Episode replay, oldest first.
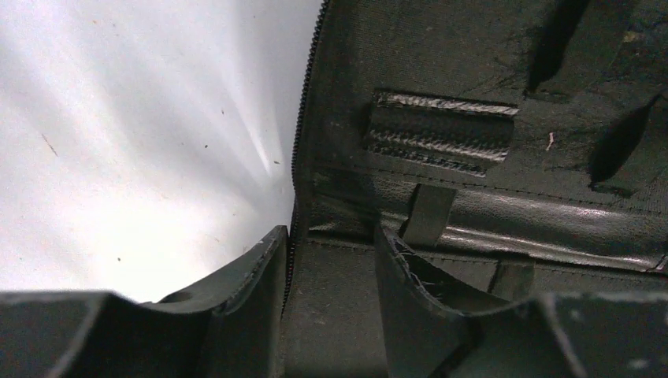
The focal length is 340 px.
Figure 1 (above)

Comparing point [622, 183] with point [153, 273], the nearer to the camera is point [622, 183].
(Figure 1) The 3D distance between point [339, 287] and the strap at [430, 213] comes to 5.6 centimeters.
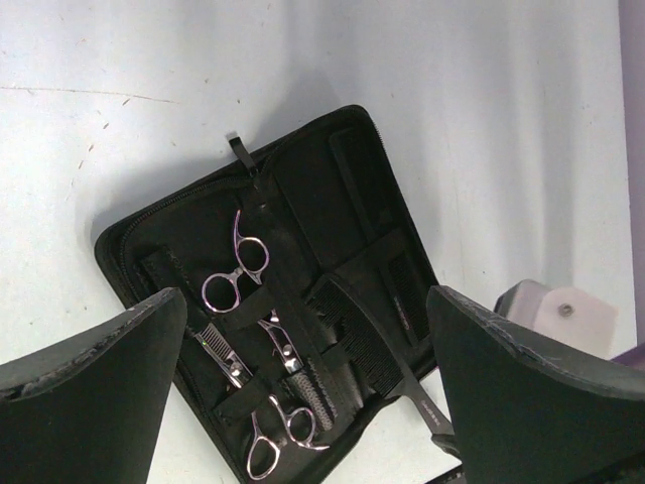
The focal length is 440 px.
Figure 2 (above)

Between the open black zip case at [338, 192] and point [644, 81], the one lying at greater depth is point [644, 81].
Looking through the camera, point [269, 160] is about 28.8 centimeters away.
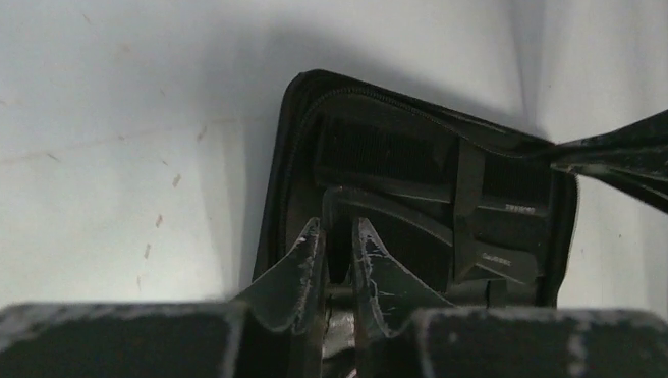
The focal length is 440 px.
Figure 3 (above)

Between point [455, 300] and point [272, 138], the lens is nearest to point [272, 138].
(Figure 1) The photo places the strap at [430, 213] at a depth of 14.8 centimeters.
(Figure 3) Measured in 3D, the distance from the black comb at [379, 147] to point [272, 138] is 5.3 centimeters.
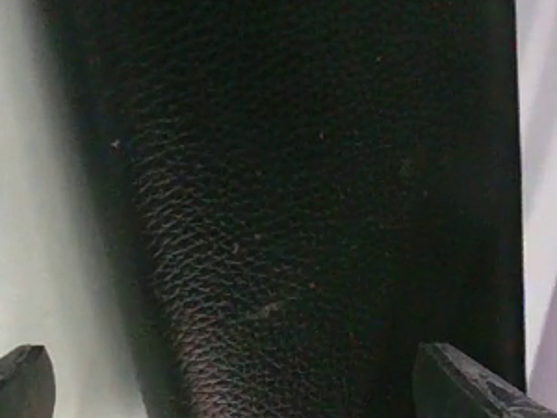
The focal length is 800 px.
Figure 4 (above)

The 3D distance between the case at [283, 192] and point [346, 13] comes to 3.8 centimeters.
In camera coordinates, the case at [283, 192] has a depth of 16.5 centimeters.
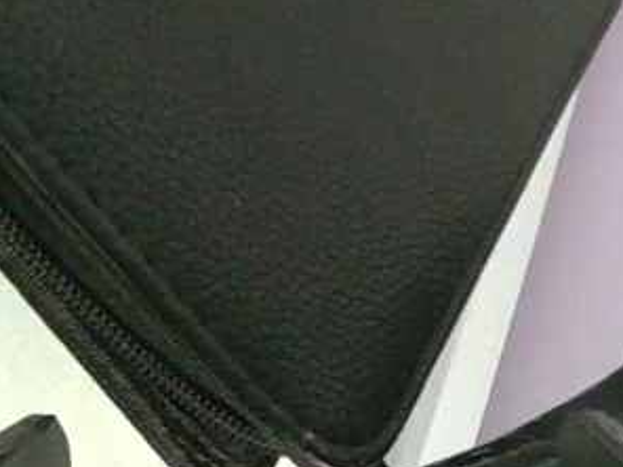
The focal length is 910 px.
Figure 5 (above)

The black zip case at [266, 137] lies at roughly 14.6 centimeters from the camera.
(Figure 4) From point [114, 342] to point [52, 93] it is 6.9 centimeters.
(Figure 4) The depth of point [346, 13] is 16.3 centimeters.
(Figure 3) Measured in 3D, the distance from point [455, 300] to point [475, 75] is 12.9 centimeters.
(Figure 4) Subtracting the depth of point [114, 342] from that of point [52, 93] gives -3.5 centimeters.
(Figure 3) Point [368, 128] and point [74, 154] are 11.8 centimeters apart.
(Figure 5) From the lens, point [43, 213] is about 12.2 centimeters away.
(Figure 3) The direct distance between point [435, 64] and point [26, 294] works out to 20.3 centimeters.
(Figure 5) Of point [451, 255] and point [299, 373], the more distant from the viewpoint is point [451, 255].
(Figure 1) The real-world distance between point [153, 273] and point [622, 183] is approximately 21.6 centimeters.
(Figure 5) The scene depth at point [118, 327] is 13.0 centimeters.
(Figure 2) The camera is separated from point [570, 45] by 58.8 centimeters.
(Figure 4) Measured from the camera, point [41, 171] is 17.0 centimeters away.
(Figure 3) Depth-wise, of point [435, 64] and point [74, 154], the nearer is point [74, 154].
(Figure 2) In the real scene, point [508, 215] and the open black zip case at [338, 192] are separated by 25.0 centimeters, point to point.
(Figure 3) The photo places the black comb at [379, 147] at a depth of 20.6 centimeters.
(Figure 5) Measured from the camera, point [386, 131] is 16.5 centimeters away.
